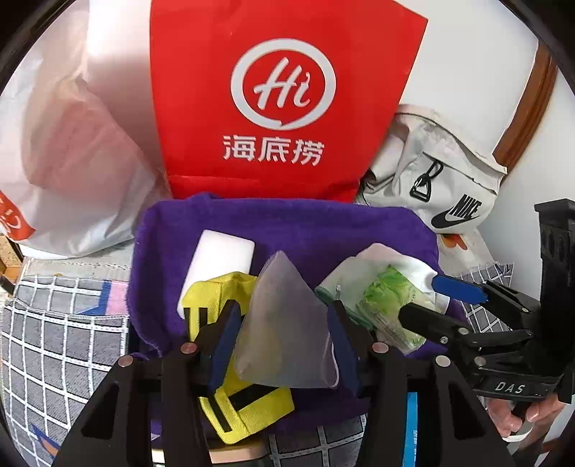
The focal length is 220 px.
how far away is the spot at pixel (210, 226) from the camera in this shot
Tell me briefly. The spot at pixel (210, 226) sits about 21.7 centimetres away.
Is it more than 20 centimetres from the camera to the spot at pixel (304, 424)? No.
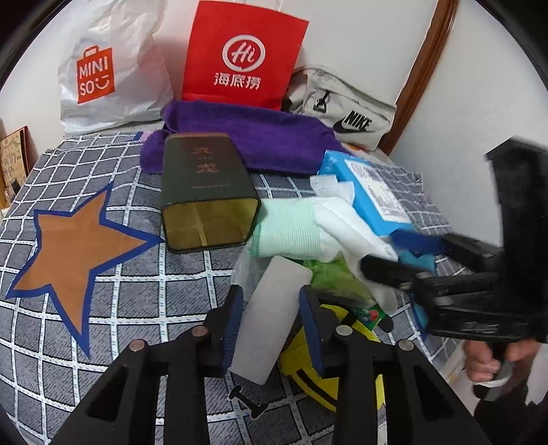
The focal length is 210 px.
how far away is the spot at pixel (383, 313) from the camera in this shot
Tell me briefly. The spot at pixel (383, 313) sits about 17.8 centimetres away.
Is it more than 10 centimetres from the camera to the spot at pixel (250, 139)? Yes.
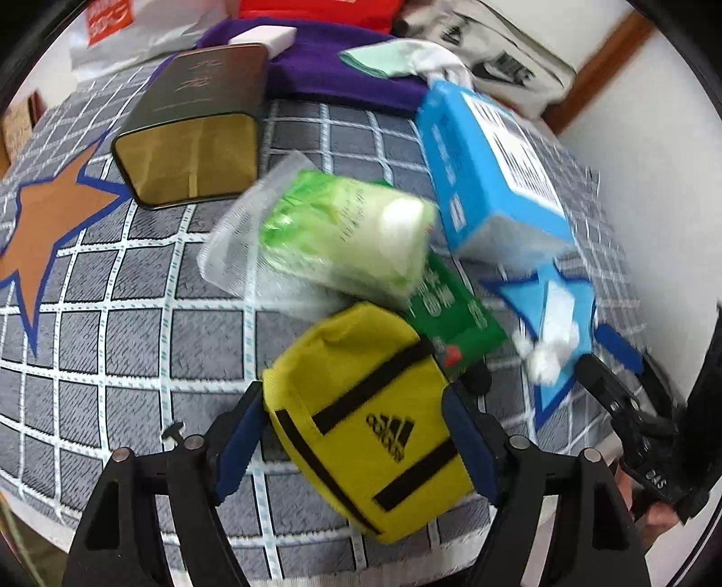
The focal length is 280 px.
how far away is the spot at pixel (145, 387) from the camera in this shot
Tell me briefly. The spot at pixel (145, 387) sits about 10.0 centimetres away.
Is it more than 20 centimetres from the camera to the spot at pixel (307, 497)? No.
